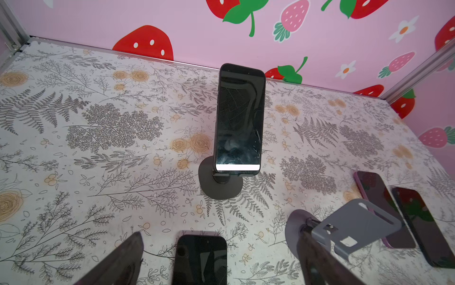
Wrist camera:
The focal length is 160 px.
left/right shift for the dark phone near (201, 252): 2.8 centimeters to the left.
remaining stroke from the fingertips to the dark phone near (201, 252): 7.2 centimeters.
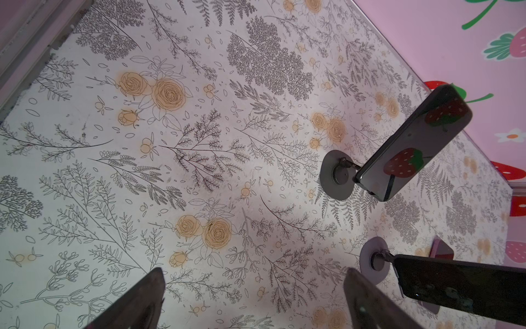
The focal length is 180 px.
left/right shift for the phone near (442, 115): 23.0 centimeters to the right.
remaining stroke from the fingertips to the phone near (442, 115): 16.8 centimeters.
